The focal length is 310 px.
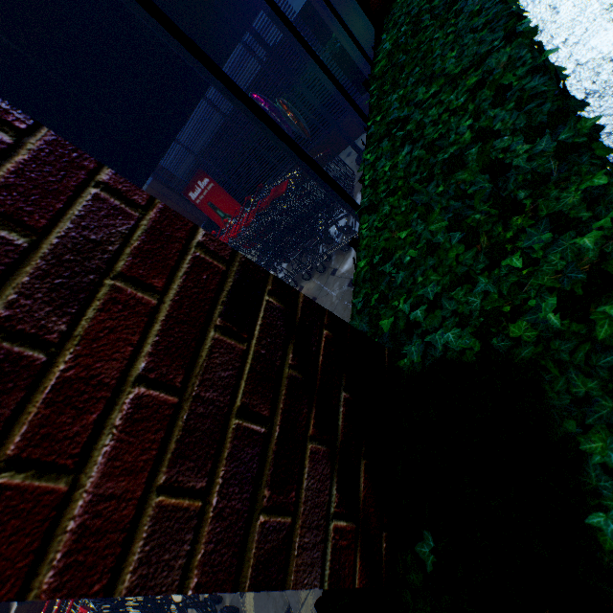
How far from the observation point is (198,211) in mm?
7008

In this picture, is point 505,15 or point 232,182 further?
point 232,182

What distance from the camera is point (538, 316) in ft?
2.84

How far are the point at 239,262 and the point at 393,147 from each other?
1.57m

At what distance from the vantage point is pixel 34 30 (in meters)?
1.21

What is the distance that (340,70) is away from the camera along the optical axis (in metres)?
4.26

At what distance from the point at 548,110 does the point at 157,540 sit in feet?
5.82

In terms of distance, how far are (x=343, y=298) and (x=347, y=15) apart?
3419 mm

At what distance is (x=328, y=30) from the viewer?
34.6 ft

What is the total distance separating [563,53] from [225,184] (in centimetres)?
525

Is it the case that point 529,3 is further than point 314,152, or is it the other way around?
point 314,152

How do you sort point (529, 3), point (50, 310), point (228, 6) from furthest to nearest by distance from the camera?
point (529, 3) → point (228, 6) → point (50, 310)

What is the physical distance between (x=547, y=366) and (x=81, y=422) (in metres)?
1.05

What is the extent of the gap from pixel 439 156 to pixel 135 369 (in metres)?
1.63

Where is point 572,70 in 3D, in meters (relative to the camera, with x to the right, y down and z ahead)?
(2.20, -1.96, 2.54)

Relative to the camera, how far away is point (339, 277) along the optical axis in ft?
12.0

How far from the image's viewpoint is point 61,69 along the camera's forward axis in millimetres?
1232

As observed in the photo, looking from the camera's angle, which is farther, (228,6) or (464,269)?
(228,6)

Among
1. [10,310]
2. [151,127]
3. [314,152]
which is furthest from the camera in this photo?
[314,152]

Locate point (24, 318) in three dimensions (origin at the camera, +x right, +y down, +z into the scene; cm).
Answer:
(-45, 2, 49)

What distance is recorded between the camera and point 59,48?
125 cm

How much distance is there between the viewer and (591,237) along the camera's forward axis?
86 cm

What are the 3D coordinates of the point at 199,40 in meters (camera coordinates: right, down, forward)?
(-0.65, -1.61, 1.86)
